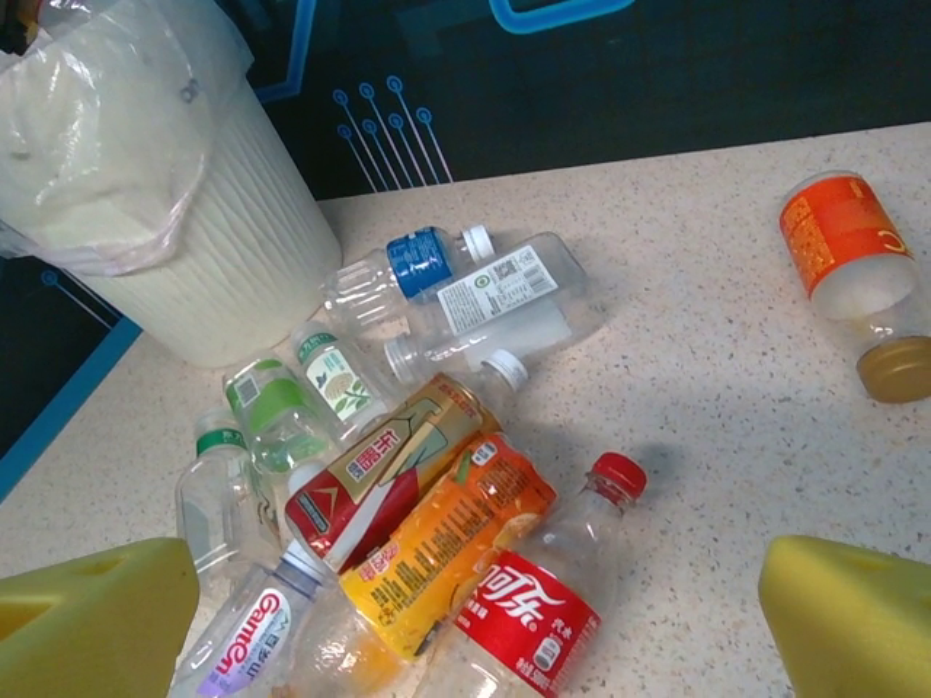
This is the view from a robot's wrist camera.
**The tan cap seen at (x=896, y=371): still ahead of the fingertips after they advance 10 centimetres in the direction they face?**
Yep.

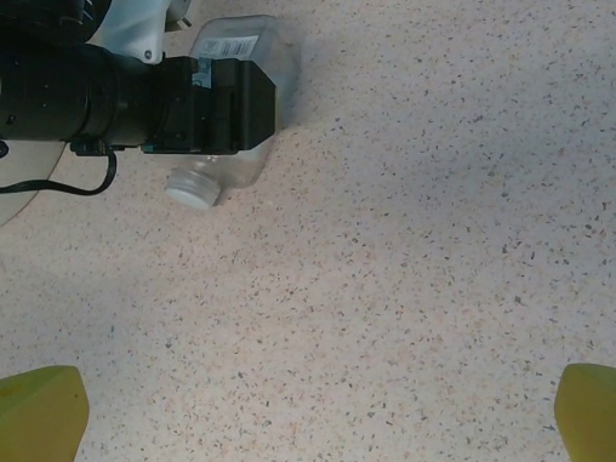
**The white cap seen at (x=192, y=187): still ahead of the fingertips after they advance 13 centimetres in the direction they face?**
Yep.

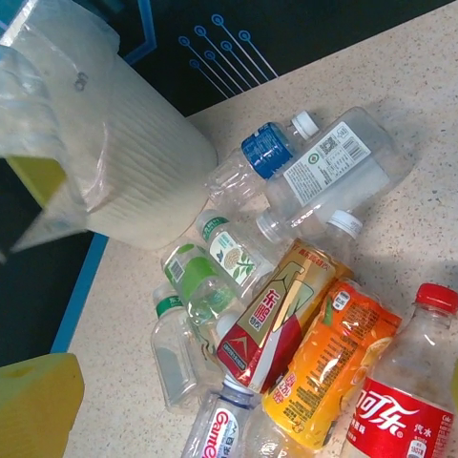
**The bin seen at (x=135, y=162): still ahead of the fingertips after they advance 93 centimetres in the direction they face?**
Nope.

